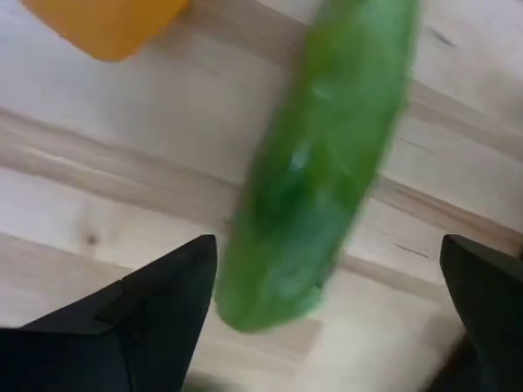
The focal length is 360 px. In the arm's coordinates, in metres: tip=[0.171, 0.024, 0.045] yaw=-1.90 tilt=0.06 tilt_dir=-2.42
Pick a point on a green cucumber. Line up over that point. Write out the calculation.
Green cucumber: pixel (316, 185)
Going straight down, the gripper lands at: (328, 217)
Gap right in the picture ≈ -0.005 m
Gap up in the picture ≈ 0.013 m
Picture right, in the arm's axes = (cos(yaw), sin(yaw)) = (cos(-1.90), sin(-1.90)) = (-0.323, -0.946)
Picture up, in the arm's axes = (-sin(yaw), cos(yaw)) = (0.946, -0.323)
Move = gap right × picture right + gap up × picture up = -0.005 × (-0.323, -0.946) + 0.013 × (0.946, -0.323) = (0.014, 0.001) m
New position = tip + move = (0.171, 0.024) + (0.014, 0.001) = (0.185, 0.025) m
Length of the move = √(0.014² + 0.001²) = 0.014 m
Lined up before moving (within 0.02 m)? 0.014 < 0.02, so yes
